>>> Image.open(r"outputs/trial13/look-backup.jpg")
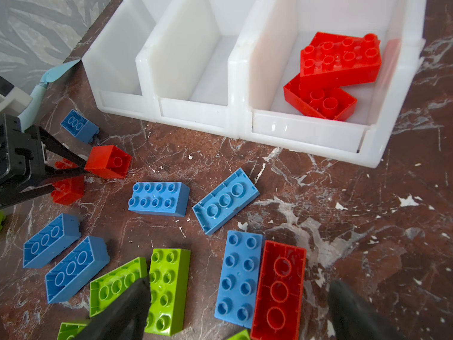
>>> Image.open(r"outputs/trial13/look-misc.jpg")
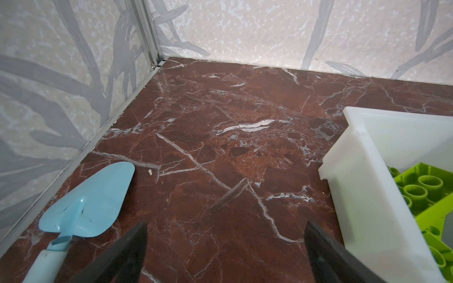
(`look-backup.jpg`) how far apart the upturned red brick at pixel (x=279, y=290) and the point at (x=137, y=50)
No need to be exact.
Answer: 0.38 m
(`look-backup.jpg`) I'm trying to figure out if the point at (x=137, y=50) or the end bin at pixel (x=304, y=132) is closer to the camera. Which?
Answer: the end bin at pixel (x=304, y=132)
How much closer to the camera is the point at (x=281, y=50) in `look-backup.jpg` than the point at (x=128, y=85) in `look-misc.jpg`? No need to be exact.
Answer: 0.15 m
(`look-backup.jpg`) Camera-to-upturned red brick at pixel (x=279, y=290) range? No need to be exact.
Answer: 0.15 m
